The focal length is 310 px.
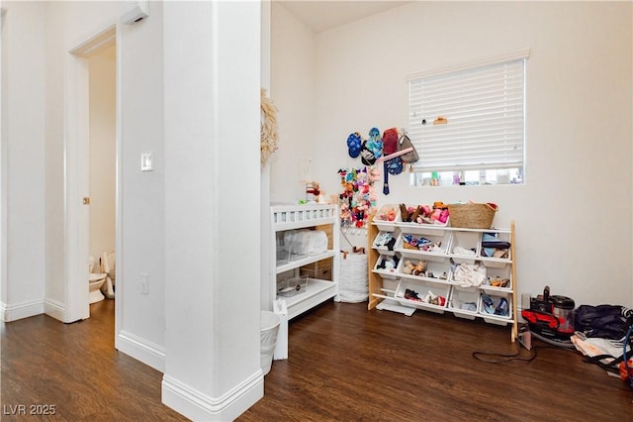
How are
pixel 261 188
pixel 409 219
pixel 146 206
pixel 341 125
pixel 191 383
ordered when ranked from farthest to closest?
pixel 341 125
pixel 409 219
pixel 261 188
pixel 146 206
pixel 191 383

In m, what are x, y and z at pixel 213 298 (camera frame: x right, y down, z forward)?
(-0.44, 0.37, 1.34)

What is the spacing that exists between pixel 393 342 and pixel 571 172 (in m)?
1.87

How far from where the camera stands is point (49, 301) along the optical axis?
264 cm

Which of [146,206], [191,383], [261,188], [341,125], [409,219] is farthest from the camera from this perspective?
[341,125]

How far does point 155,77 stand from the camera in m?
1.83

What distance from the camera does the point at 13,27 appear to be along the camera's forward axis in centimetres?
254

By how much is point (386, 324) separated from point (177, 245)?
1.79 meters

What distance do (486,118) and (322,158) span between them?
1.65m

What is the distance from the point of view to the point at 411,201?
305cm

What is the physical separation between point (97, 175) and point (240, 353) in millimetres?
3064

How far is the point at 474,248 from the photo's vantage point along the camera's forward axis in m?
2.72

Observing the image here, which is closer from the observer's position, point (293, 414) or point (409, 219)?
point (293, 414)

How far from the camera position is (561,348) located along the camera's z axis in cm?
214

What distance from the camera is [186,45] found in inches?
55.1

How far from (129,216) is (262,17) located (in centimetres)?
167

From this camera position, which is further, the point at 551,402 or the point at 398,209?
the point at 398,209

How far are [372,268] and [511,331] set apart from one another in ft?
3.82

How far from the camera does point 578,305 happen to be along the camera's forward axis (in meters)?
2.39

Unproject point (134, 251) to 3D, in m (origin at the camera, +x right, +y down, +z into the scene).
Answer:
(-1.14, 0.25, 1.95)

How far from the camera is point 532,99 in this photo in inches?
99.7

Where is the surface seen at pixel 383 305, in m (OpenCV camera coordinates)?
(0.62, 0.88, 2.93)

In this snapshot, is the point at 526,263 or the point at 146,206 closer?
the point at 146,206
